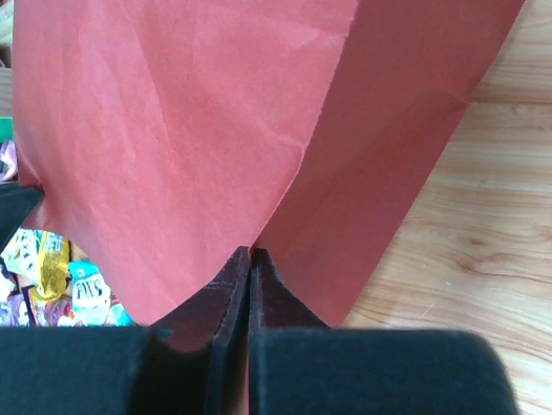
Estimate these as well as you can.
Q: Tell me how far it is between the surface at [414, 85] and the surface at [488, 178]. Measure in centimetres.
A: Around 7.6 centimetres
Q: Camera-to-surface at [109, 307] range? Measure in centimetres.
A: Around 45.3 centimetres
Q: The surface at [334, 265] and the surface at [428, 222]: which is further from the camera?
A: The surface at [428, 222]
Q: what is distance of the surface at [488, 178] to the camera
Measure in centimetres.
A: Around 20.8 centimetres
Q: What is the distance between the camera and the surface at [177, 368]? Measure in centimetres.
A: Around 4.3 centimetres
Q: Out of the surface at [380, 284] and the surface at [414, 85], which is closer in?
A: The surface at [414, 85]
